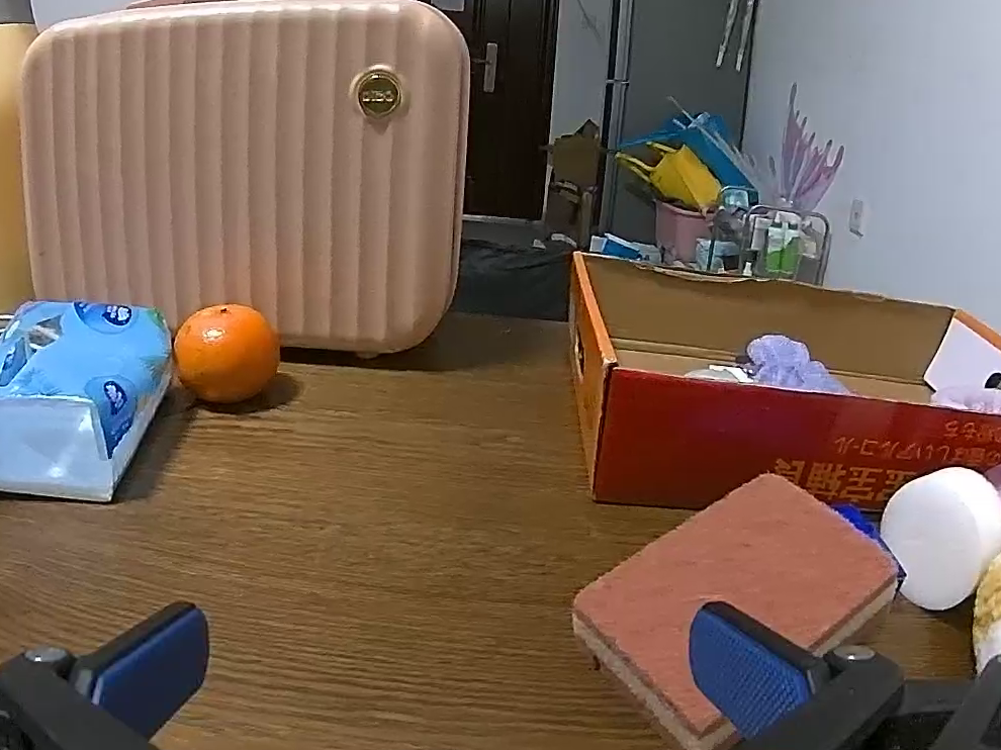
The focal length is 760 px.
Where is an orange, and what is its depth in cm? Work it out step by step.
Pixel: (225, 368)
Edge pixels: (226, 303), (226, 404)
Apparent span = 404 - 303 = 101 px
Real span ≈ 6.0 cm
Depth = focal length × real span / apparent span = 760 × 6.0 / 101 = 45.1 cm
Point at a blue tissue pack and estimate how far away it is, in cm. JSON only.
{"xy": [52, 396], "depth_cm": 31.0}
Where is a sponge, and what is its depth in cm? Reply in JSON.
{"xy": [739, 578], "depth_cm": 23.8}
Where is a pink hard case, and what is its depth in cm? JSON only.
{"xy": [244, 174], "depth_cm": 44.1}
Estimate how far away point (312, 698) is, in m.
0.24
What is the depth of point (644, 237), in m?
2.91
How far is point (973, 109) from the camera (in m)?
1.12
